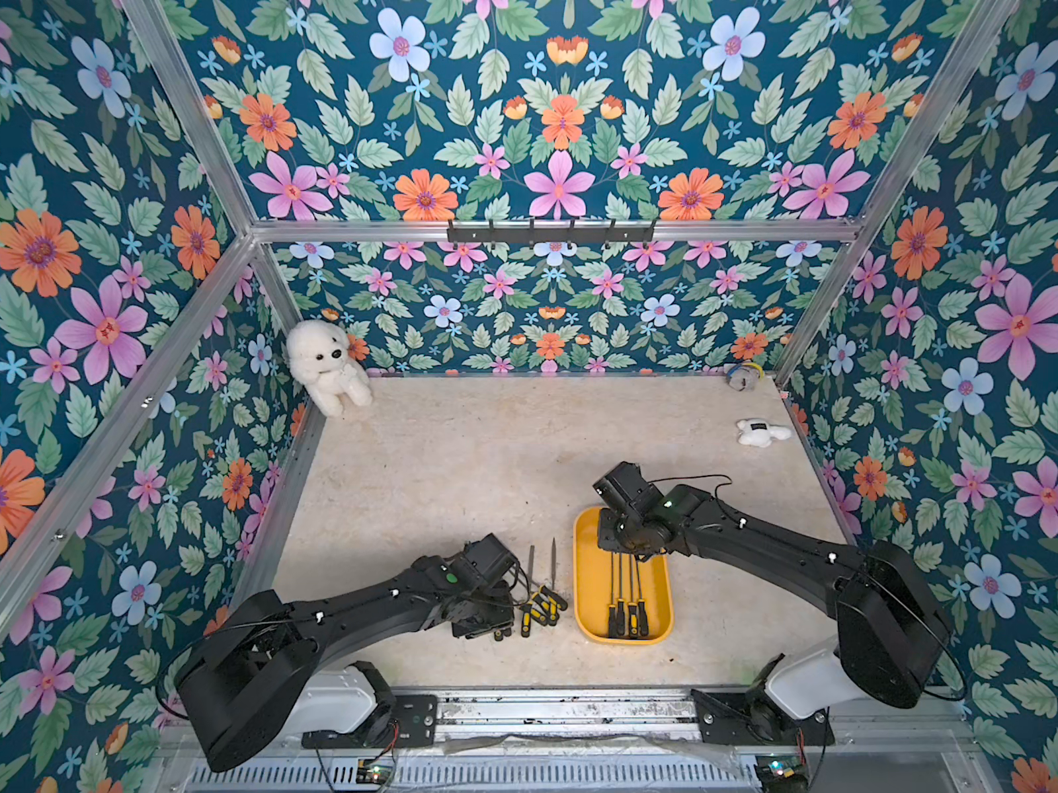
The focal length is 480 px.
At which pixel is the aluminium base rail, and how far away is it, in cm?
(659, 741), 73.5 cm
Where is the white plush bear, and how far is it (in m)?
(330, 377), 1.088 m
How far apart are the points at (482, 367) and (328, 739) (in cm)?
83.0
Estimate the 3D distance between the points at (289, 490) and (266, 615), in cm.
68.8
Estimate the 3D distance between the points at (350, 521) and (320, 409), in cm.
30.5
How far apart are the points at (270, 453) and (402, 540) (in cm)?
38.2
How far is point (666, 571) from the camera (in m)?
0.84
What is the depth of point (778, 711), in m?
0.64
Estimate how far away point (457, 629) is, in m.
0.77
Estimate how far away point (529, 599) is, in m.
0.86
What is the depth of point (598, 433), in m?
1.11
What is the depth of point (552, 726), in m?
0.76
